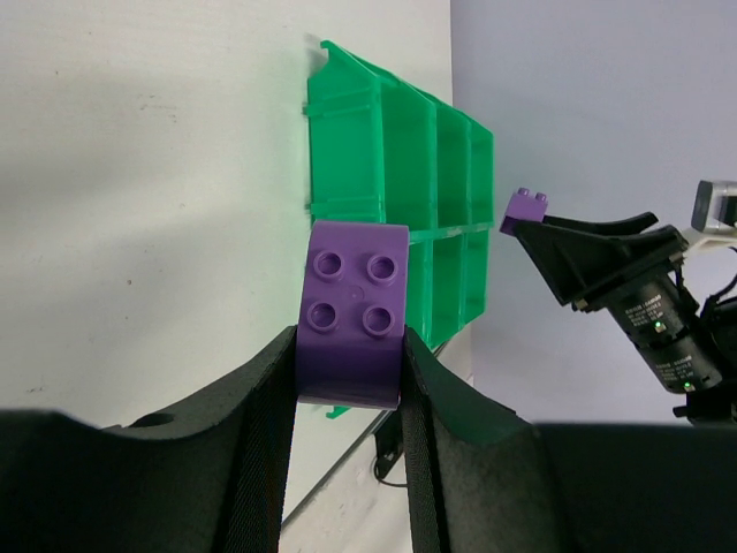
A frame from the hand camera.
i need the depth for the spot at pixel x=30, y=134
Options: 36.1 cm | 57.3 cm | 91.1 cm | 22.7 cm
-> 22.7 cm
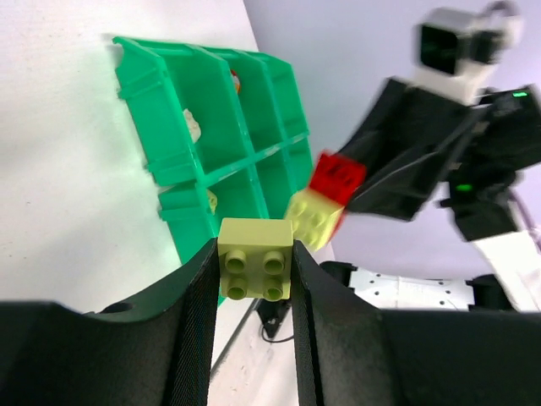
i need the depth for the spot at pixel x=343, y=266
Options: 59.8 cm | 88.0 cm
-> 59.8 cm
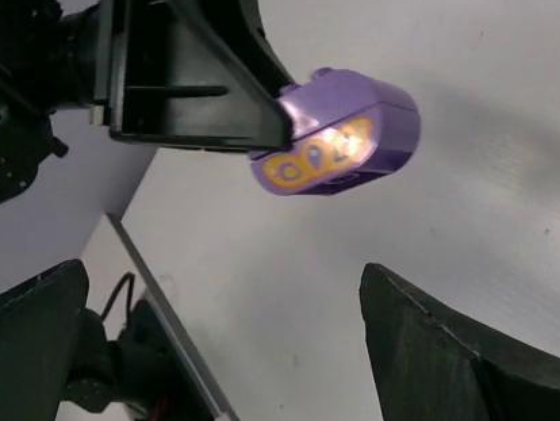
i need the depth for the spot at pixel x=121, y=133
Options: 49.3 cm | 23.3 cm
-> 23.3 cm
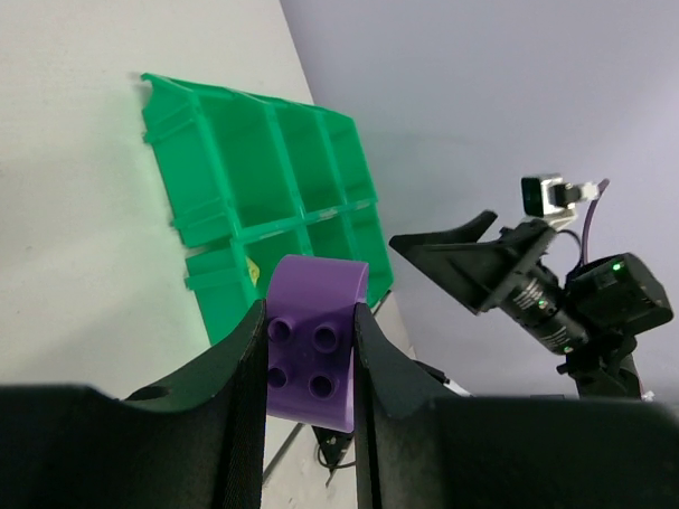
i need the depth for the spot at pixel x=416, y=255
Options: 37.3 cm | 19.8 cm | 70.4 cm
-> 37.3 cm
